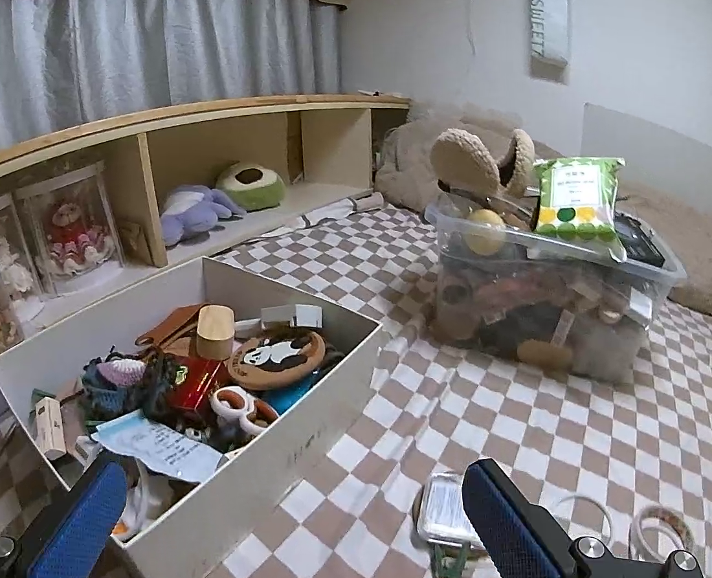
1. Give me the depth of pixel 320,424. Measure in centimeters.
about 33 cm
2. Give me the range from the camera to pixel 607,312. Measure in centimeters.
about 48 cm
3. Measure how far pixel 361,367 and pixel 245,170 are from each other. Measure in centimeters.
about 74 cm
